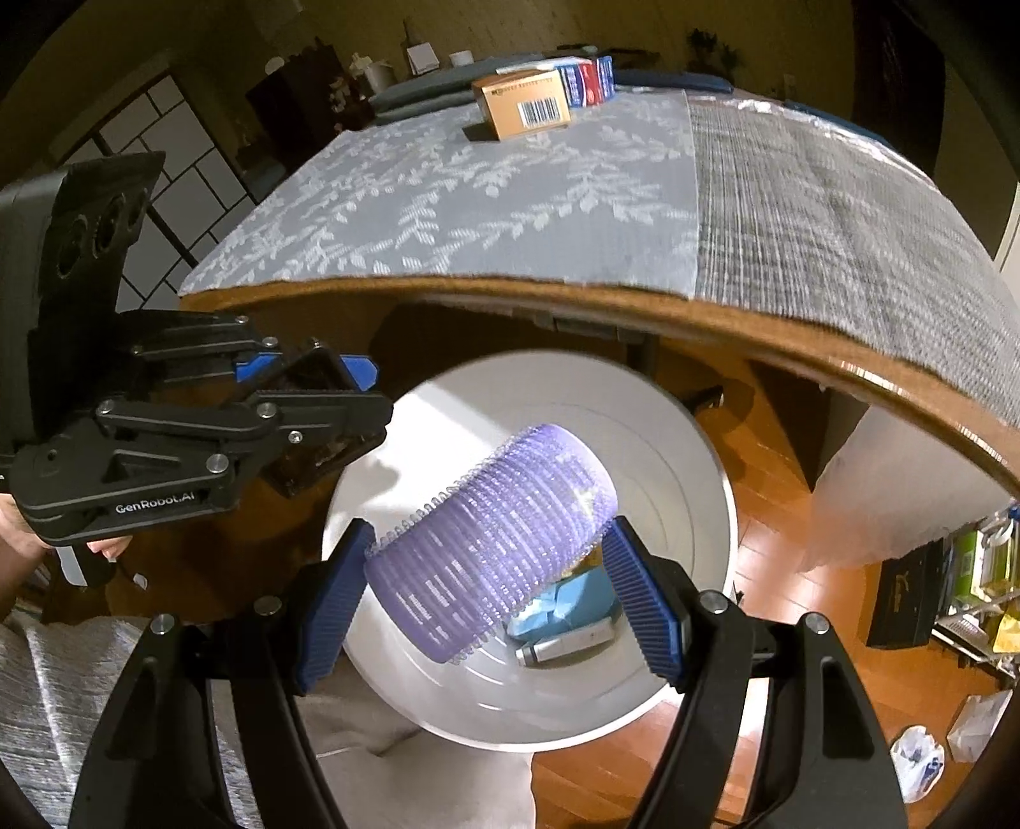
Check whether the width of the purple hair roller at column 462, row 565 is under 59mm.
Yes.
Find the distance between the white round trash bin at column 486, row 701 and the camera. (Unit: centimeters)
Approx. 23.3cm.
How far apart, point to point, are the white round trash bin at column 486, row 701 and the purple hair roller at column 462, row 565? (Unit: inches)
Approx. 8.5in.
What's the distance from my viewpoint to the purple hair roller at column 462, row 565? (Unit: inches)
Approx. 3.5in.
